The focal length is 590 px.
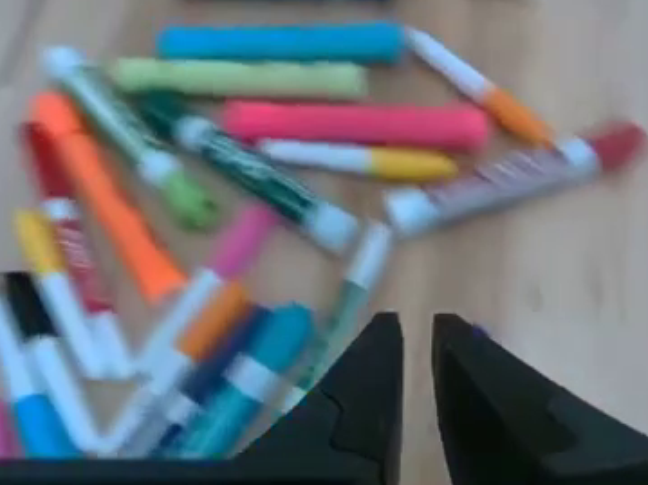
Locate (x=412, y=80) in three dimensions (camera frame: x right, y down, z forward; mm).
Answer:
(45, -81, 290)

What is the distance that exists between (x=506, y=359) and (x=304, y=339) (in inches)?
6.43

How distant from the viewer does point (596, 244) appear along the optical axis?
0.834 feet

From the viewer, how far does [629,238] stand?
0.253 meters

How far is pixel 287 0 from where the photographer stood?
313 mm

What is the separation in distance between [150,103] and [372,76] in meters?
0.109

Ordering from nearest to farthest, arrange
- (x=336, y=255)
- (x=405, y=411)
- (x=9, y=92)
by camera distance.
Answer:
(x=405, y=411) < (x=336, y=255) < (x=9, y=92)

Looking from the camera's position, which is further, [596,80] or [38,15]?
[38,15]

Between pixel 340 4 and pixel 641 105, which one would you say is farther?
pixel 340 4

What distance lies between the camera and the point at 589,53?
0.286 metres

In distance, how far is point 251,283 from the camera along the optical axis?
0.262 m

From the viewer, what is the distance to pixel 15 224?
28.2cm

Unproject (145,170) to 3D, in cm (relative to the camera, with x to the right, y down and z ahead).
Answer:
(-8.1, -3.3, 27.2)

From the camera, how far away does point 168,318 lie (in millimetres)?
253

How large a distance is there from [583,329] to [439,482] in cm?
8.8

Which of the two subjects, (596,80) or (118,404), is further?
(596,80)

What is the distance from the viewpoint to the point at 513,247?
10.12 inches

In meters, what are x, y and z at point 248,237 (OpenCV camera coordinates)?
(-0.033, -0.002, 0.262)

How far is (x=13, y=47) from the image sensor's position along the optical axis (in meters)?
0.317

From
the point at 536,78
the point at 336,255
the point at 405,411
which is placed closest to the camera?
the point at 405,411

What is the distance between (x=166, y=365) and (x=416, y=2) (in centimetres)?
21.9

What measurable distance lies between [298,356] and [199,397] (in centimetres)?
4.2

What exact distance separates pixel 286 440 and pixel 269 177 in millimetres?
206
